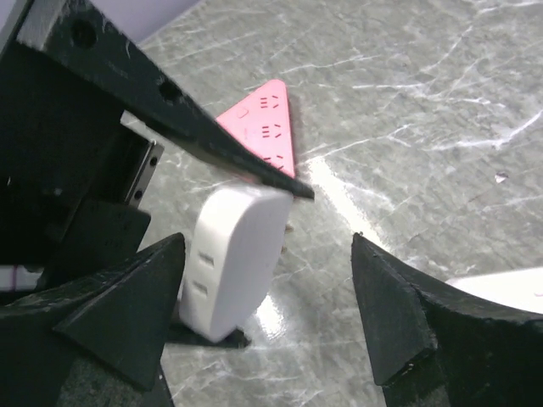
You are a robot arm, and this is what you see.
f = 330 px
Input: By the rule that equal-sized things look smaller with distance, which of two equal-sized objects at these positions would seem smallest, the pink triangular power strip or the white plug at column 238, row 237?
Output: the pink triangular power strip
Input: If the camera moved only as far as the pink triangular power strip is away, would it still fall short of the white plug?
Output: no
